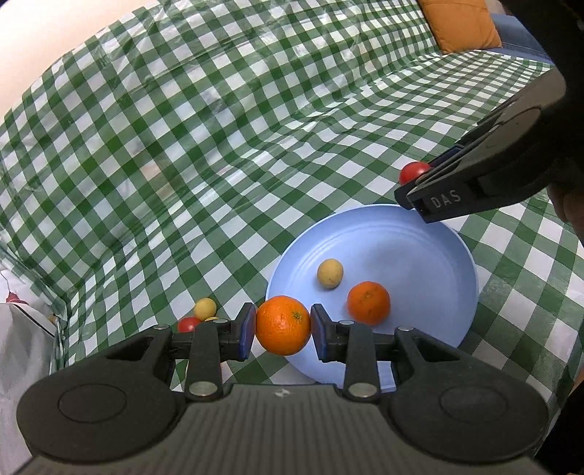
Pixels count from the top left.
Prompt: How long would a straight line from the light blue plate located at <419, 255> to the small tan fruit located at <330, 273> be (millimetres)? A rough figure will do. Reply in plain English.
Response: It comes to 96 mm.

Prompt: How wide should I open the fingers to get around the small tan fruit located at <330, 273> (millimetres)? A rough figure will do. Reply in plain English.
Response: 27 mm, roughly.

